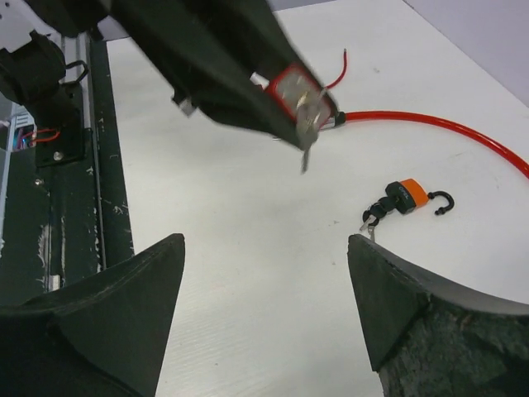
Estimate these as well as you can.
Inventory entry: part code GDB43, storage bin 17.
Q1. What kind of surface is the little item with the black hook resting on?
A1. A plain white tabletop

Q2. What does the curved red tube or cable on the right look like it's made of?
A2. Smooth, shiny plastic or rubber

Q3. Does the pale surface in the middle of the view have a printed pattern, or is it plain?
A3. It looks plain, with no printed pattern.

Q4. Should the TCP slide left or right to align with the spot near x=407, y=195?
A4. right

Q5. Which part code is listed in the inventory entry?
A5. The part code listed is GDB43.

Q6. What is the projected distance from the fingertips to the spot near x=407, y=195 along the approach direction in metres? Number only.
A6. 0.206

